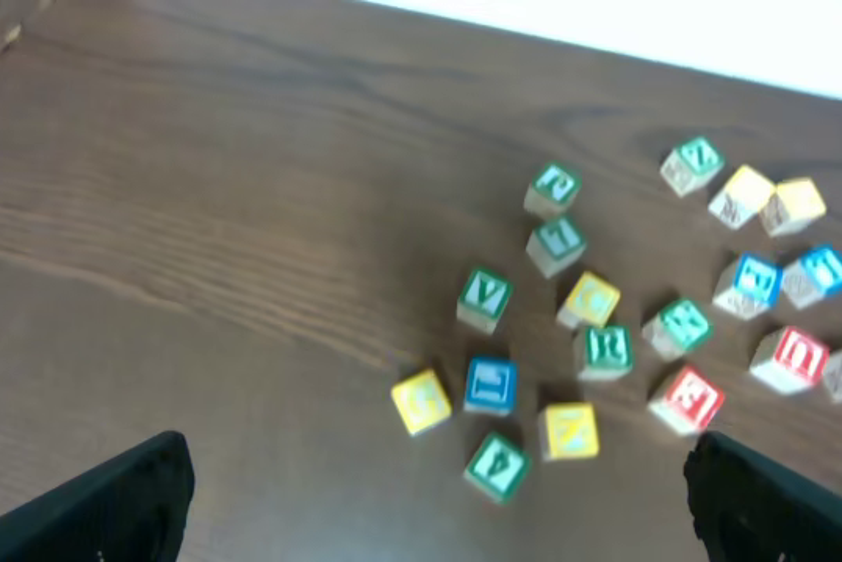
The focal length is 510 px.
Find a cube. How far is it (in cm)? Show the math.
Position in the image: (792, 354)
Edge pixels: (774, 388), (807, 333)
Size in the image = sqrt((807 - 774)^2 + (388 - 333)^2) = 64 px
Actual size: about 4.4 cm
Distance from the camera = focal length * actual size / size in the image = 510 * 4.4 / 64 = 35.1 cm
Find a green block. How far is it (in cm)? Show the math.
Position in the image: (687, 326)
Edge pixels: (672, 304), (700, 342)
Size in the image = sqrt((700 - 672)^2 + (342 - 304)^2) = 47 px
Actual size: about 3.1 cm
Distance from the camera = focal length * actual size / size in the image = 510 * 3.1 / 47 = 33.6 cm
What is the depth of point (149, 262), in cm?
39.6
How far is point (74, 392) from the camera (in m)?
0.356
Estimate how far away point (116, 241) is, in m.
0.403
